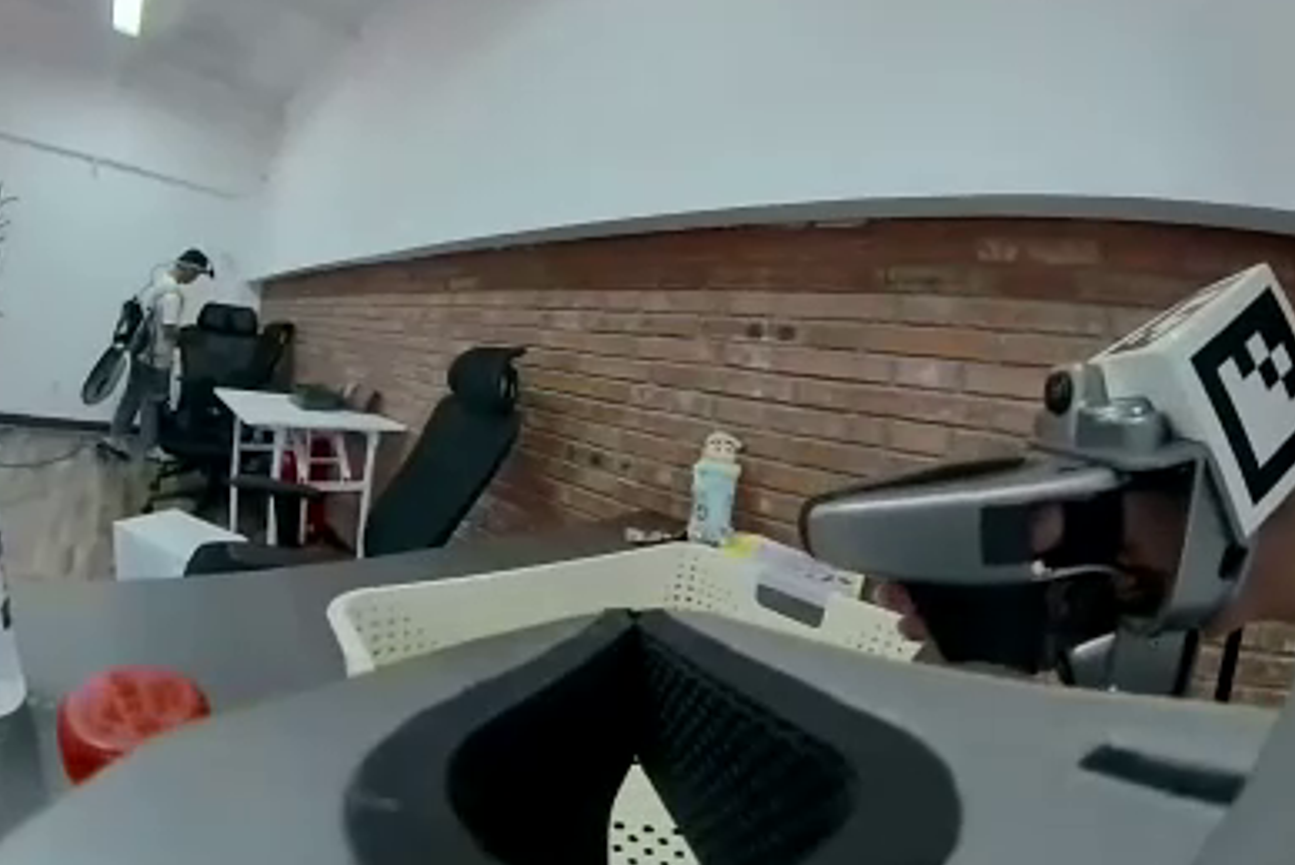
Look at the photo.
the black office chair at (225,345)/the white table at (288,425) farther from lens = black office chair
